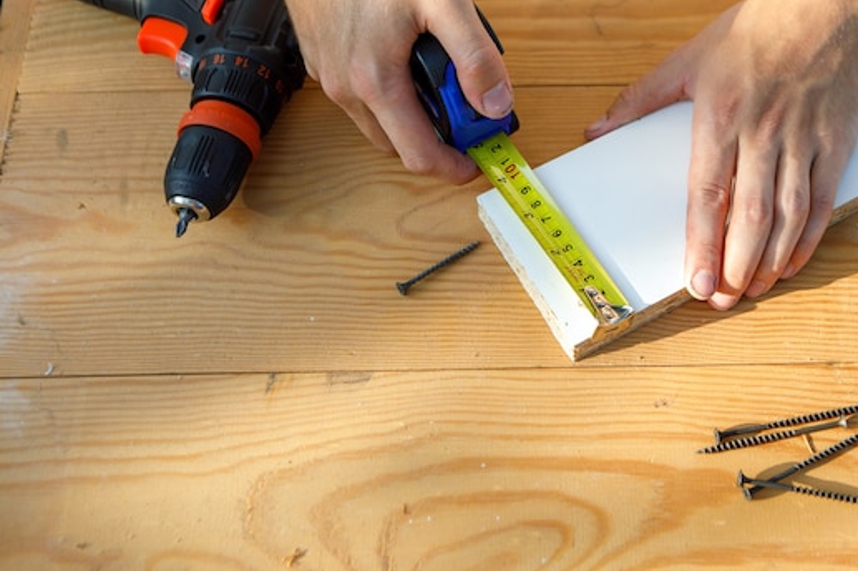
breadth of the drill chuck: 0.039 metres.
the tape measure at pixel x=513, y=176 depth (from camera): 0.654 metres.
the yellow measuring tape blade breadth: 0.020 metres.
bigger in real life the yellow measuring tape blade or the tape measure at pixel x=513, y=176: The tape measure.
